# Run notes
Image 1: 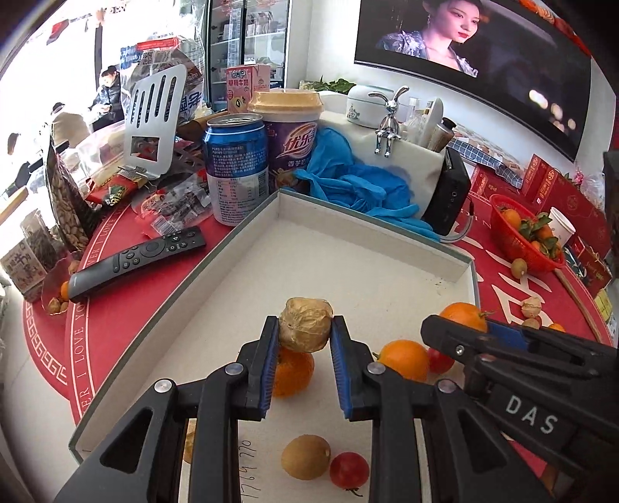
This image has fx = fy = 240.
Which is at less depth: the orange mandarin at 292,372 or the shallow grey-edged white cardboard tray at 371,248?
the orange mandarin
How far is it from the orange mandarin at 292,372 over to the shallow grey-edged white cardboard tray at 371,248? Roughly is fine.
151 mm
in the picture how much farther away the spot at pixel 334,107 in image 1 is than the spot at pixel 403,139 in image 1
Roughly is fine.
56 mm
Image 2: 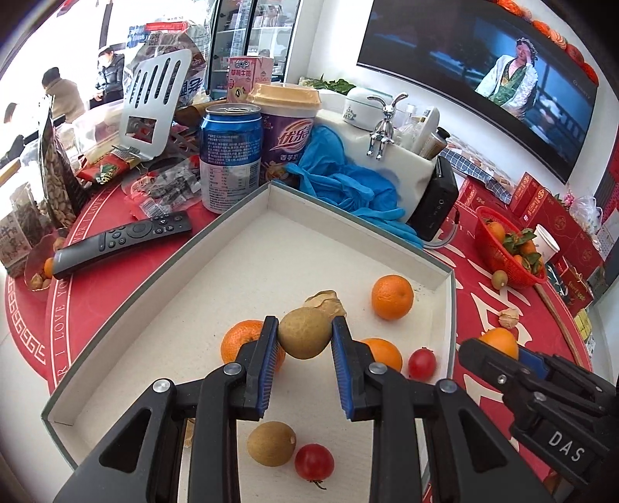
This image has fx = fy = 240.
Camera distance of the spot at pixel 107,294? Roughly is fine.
151 mm
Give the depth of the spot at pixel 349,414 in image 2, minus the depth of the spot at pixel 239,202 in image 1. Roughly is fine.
-154 mm
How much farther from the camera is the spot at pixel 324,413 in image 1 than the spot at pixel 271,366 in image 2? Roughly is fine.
33 mm
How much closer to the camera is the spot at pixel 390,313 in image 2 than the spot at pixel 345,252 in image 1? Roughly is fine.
53 mm
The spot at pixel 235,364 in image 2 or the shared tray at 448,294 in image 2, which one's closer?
the spot at pixel 235,364 in image 2
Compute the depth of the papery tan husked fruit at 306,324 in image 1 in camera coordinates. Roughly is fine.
106 mm
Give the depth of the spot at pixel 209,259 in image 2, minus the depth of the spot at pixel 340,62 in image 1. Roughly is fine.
-1154 mm
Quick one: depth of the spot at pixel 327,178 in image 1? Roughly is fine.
256 mm
